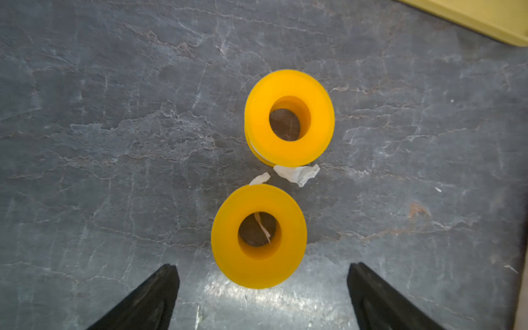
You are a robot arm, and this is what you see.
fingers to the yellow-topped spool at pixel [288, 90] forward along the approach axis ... 0.063 meters
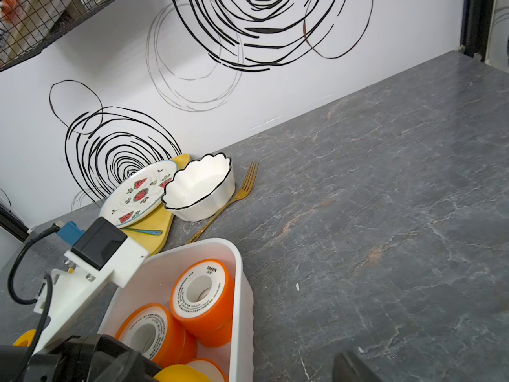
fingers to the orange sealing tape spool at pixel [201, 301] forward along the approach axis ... 0.136 meters
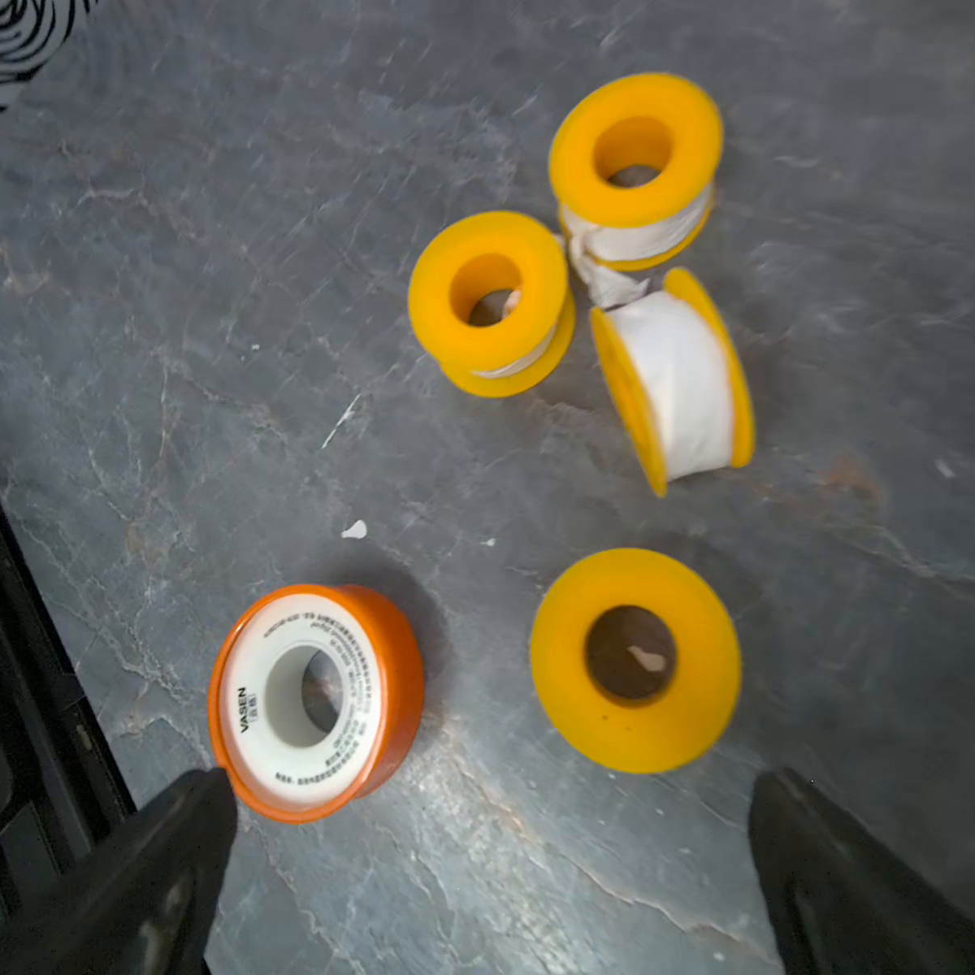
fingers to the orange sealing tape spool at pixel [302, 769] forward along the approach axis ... 0.058 meters
